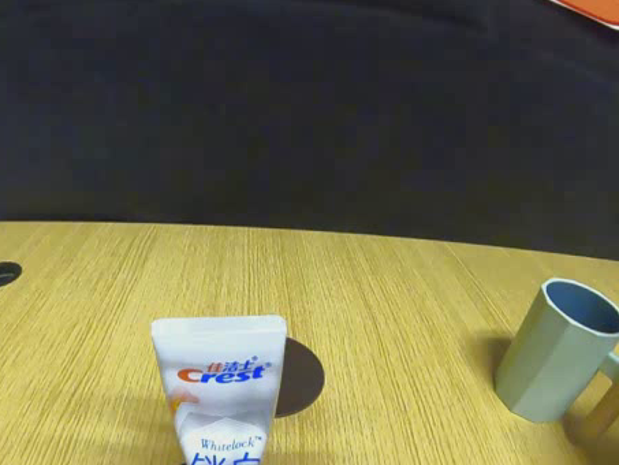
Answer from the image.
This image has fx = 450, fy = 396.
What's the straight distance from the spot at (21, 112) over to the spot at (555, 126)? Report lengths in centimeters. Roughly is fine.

65 centimeters

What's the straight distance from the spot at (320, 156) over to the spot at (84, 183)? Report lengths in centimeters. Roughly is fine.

28 centimeters

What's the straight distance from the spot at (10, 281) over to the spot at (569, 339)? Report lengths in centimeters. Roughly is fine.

50 centimeters

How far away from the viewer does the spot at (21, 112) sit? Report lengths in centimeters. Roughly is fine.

41 centimeters

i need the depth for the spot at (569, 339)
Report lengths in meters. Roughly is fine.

0.25 meters

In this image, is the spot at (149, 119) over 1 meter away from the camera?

no

